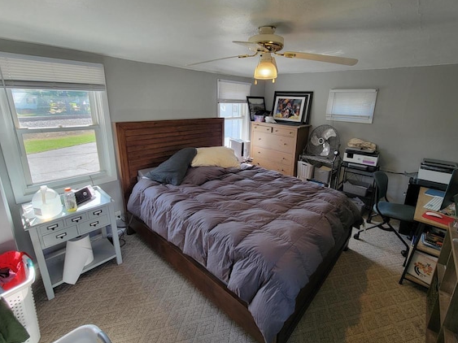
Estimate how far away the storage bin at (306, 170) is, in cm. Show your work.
Edge pixels: (303, 161), (303, 180)
True size ≈ 34.1 cm
Apparent size = 180 - 161 = 19 px
Focal length ≈ 210 px
Distance from the camera = focal length × true size / apparent size = 210 × 34.1 / 19 = 376.9 cm
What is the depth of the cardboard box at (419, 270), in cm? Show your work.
Edge pixels: (427, 254), (416, 282)
True size ≈ 27.1 cm
Apparent size = √((427 - 416)² + (282 - 254)²) = 30 px
Distance from the camera = focal length × true size / apparent size = 210 × 27.1 / 30 = 189.7 cm
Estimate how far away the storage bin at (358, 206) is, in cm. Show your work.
Edge pixels: (352, 197), (363, 211)
True size ≈ 26.9 cm
Apparent size = √((363 - 352)² + (211 - 197)²) = 18 px
Distance from the camera = focal length × true size / apparent size = 210 × 26.9 / 18 = 313.8 cm
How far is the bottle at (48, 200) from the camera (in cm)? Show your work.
Edge pixels: (45, 185), (45, 219)
True size ≈ 29.1 cm
Apparent size = 219 - 185 = 34 px
Distance from the camera = focal length × true size / apparent size = 210 × 29.1 / 34 = 179.7 cm
